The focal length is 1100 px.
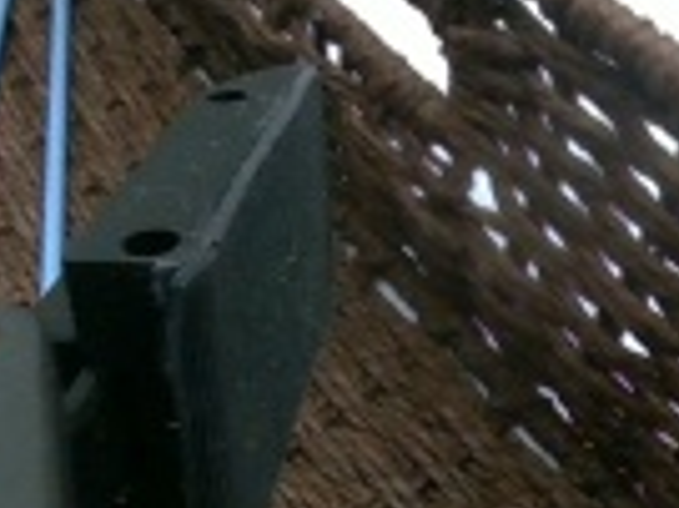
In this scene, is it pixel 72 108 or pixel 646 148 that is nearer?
pixel 646 148

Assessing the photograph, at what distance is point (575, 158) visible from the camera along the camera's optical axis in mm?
196

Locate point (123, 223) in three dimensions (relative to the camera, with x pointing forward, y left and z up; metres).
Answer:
(0.086, 0.015, 0.002)

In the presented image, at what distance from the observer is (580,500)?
23.7 centimetres

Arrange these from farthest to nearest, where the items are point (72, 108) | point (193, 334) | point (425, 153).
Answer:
point (72, 108)
point (425, 153)
point (193, 334)

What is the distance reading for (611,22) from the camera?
6.84 inches

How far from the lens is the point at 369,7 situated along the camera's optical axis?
1.180 feet

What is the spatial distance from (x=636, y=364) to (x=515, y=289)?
0.113 ft

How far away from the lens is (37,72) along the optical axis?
0.338 metres

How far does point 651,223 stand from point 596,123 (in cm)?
2.0

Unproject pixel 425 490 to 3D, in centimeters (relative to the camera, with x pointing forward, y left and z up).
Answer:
(24.3, -2.0, -5.2)

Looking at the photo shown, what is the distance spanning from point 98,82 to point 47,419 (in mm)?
271

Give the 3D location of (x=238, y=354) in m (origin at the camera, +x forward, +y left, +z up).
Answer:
(0.088, 0.007, -0.008)

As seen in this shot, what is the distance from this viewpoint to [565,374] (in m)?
0.225

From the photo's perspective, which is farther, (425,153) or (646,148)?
(425,153)

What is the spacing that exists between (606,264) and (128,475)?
0.423ft

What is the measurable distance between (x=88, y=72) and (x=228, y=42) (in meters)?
0.051

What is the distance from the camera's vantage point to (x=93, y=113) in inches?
12.83

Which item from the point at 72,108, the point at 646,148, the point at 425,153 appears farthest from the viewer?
the point at 72,108

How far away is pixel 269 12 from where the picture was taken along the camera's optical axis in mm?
278

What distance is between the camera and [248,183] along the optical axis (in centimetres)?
9.2

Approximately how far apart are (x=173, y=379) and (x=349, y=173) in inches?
7.95
